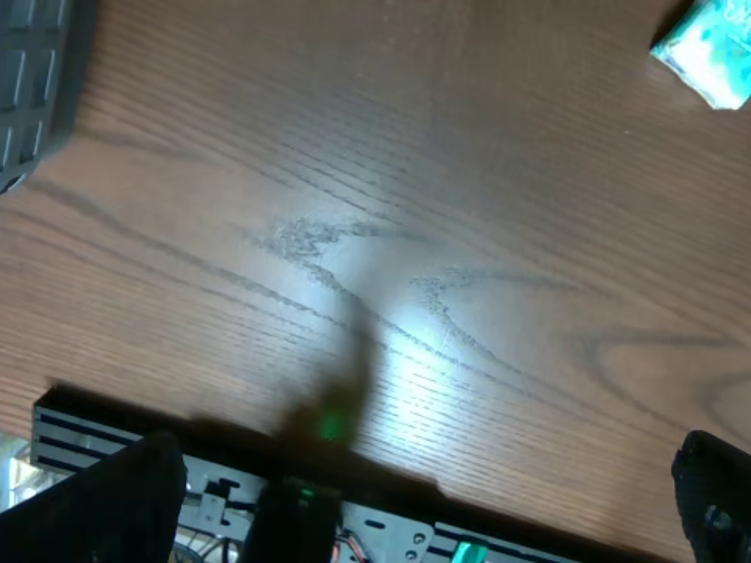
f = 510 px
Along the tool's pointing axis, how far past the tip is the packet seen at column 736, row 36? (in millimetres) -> 202 mm or so.
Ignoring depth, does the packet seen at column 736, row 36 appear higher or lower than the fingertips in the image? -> The packet seen at column 736, row 36 is higher in the image.
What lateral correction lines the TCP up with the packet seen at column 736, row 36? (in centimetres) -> About 15.1 cm to the right.
